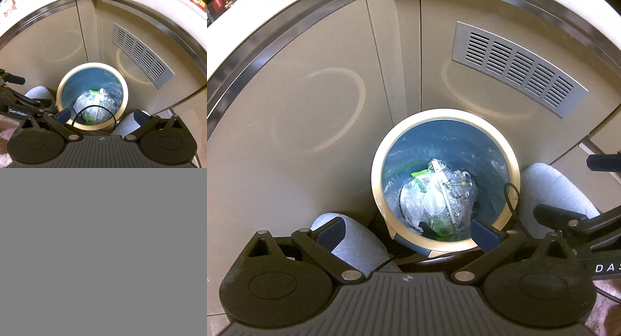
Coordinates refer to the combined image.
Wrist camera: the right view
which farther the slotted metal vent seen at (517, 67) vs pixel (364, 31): The slotted metal vent seen at (517, 67)
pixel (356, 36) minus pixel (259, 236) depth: 4.1 in
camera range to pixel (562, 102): 8.8 in
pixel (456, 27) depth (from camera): 9.1 in
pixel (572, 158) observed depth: 11.2 in
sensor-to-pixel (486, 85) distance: 12.1 in
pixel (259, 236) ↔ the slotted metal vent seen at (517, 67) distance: 14.1 in
